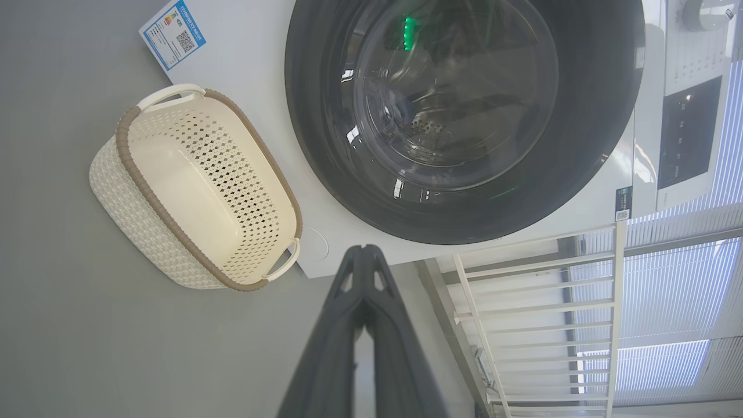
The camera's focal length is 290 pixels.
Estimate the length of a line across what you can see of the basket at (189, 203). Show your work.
Actual size ~ 22.8 cm
Edge pixels: (134, 244), (266, 147)
Apparent size = sqrt((266 - 134)**2 + (244 - 147)**2) = 164 px
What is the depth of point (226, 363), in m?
0.448
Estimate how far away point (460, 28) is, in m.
0.384
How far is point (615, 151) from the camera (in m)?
0.394
